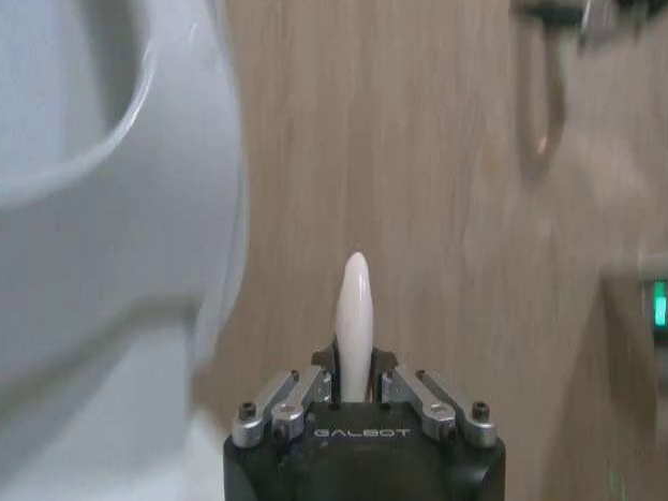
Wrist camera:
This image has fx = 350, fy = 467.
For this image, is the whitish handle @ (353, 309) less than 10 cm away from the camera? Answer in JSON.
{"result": false}
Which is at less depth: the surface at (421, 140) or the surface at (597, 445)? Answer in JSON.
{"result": "surface at (597, 445)"}
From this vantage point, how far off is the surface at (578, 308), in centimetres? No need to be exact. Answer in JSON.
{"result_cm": 42}
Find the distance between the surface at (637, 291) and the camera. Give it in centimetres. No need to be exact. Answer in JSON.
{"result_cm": 40}
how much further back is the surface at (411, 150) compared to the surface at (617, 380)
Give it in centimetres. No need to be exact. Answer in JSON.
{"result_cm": 11}
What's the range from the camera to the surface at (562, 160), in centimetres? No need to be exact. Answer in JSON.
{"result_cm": 44}
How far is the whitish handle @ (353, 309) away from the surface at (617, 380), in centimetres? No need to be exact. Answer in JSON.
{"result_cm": 39}
